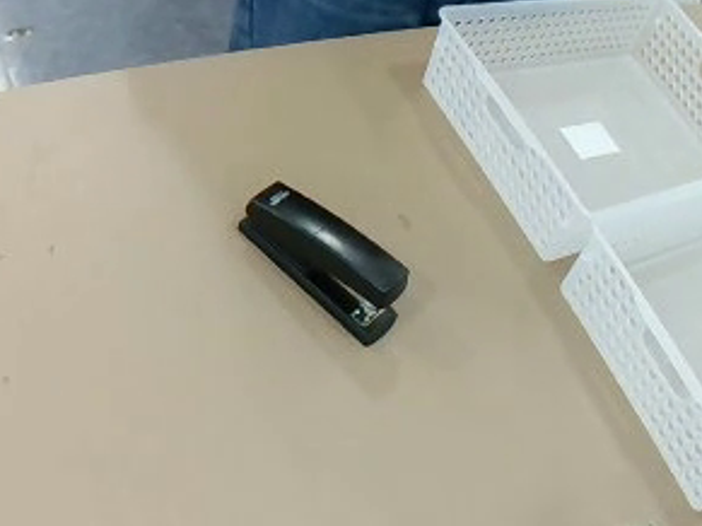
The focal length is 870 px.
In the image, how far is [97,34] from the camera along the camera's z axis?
1911 millimetres

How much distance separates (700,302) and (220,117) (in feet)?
1.338

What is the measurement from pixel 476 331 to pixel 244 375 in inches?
6.59

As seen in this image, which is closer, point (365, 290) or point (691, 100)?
point (365, 290)

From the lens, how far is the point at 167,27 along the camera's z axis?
1978 millimetres

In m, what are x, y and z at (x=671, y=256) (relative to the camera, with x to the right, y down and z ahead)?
(0.267, -0.008, 0.690)

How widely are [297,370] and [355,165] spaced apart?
181 millimetres

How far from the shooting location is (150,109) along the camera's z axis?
0.617 meters

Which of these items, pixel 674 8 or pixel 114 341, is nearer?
pixel 114 341

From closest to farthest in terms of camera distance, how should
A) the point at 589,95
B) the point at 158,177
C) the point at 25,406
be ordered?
the point at 25,406 < the point at 158,177 < the point at 589,95

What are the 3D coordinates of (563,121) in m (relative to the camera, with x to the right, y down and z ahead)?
(0.185, -0.125, 0.740)

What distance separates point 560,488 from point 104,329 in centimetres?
30.7

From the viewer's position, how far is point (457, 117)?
68.8 cm

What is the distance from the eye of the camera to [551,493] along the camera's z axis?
1.756 feet

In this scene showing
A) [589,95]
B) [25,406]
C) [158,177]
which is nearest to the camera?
[25,406]

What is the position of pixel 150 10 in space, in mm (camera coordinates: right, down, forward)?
(-478, -611, 1999)

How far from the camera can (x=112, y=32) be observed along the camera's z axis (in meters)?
1.931

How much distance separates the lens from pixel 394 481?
1.675 feet

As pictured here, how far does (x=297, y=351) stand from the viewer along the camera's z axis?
0.541 meters

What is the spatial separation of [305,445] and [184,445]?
0.072 metres

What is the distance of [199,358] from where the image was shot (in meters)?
0.518

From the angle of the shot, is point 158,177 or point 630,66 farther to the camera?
point 630,66

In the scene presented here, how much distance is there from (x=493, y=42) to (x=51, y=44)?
4.692 feet
